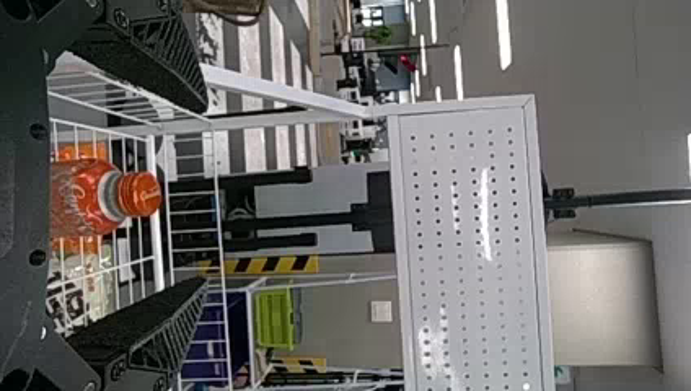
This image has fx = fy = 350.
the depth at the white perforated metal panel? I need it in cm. That's 45.7 cm.
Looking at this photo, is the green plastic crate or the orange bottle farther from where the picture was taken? The green plastic crate, by depth.
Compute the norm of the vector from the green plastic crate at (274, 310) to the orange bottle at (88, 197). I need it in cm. Somewhere around 169.4 cm.
